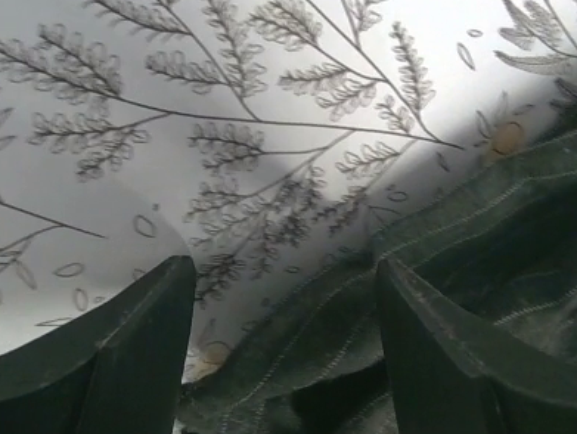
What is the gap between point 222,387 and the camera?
152 millimetres

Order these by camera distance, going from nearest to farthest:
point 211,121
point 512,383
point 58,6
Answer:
point 512,383
point 58,6
point 211,121

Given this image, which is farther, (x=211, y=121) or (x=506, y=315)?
(x=506, y=315)

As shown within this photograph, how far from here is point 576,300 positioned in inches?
6.11

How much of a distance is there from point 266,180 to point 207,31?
4.1cm

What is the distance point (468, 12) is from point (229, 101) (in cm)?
6.5

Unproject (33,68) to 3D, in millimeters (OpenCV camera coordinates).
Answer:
(-51, -29, 114)

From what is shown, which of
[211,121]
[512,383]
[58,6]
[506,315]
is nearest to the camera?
[512,383]

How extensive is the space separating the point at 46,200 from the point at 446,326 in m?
0.09

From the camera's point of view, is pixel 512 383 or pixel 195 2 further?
pixel 195 2

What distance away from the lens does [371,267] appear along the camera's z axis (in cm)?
15.4

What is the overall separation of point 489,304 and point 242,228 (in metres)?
0.07

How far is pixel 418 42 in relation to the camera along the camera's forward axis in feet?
0.47

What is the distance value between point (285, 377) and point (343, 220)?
0.148 feet

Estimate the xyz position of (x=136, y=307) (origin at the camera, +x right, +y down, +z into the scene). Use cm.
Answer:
(-2.8, 1.7, 10.7)

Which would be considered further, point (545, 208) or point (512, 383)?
point (545, 208)

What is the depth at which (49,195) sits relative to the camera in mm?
128

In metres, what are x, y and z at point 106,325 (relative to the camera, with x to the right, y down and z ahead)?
(-0.031, 0.018, 0.098)

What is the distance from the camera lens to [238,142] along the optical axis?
13.9 cm

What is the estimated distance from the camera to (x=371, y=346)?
0.499 ft

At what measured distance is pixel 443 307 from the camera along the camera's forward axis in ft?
0.35

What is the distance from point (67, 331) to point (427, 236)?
0.307 ft

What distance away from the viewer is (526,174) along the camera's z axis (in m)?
0.15
